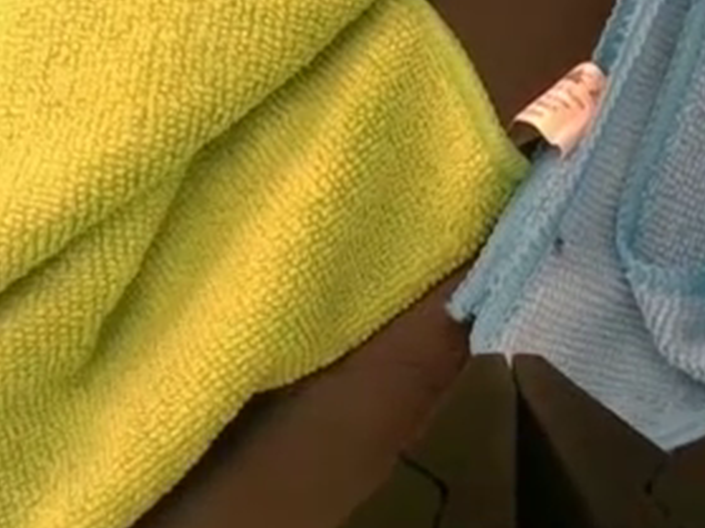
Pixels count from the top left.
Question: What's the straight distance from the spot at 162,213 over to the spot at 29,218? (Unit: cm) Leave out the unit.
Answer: 3

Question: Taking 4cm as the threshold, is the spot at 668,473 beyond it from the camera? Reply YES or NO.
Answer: YES

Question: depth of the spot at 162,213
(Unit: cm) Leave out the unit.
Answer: 18

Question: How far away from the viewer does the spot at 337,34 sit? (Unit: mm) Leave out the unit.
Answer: 175

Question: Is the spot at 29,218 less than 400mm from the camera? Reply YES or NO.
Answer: YES

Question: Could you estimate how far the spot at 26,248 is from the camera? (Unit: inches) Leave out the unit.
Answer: 6

